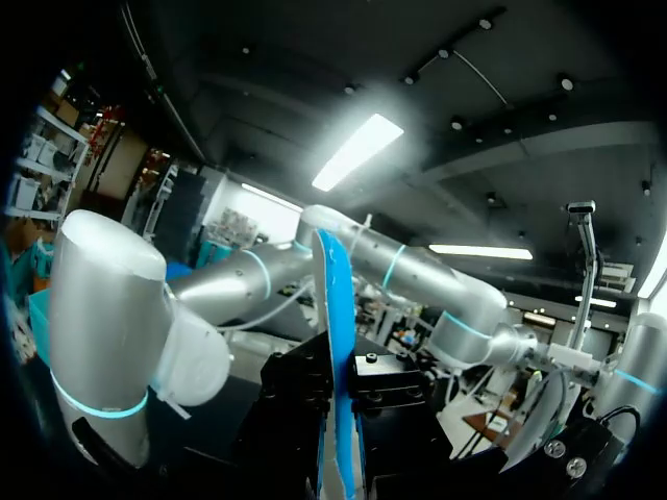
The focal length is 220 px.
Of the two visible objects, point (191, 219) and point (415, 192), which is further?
point (415, 192)

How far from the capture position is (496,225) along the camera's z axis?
10.693 ft

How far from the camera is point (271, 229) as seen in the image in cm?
484.6

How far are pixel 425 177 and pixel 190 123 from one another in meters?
4.435

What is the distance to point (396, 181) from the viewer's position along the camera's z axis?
3.193 metres

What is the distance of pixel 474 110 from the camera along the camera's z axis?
5.043ft

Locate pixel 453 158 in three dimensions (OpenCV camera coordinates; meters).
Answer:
(1.298, -1.115, 2.097)

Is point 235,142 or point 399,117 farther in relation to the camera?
point 235,142

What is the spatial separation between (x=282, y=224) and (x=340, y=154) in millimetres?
2902

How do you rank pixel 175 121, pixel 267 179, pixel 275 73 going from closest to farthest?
pixel 275 73, pixel 175 121, pixel 267 179

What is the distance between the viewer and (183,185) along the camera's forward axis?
141.5 centimetres

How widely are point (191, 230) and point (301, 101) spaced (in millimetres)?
2083

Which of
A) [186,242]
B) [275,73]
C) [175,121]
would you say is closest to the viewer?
[186,242]

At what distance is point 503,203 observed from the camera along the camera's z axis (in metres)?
2.655

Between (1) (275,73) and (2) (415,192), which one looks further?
(2) (415,192)

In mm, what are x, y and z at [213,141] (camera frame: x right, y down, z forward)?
(-2719, -2478, 3682)

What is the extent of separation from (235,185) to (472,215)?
5030 millimetres

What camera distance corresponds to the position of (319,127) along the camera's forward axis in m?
2.729

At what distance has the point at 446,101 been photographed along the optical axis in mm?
1615

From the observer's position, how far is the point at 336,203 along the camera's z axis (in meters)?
4.862

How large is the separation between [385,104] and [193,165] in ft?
14.761

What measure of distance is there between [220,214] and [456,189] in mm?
4812

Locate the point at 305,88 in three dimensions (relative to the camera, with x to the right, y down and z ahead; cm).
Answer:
(-40.7, -201.4, 204.6)
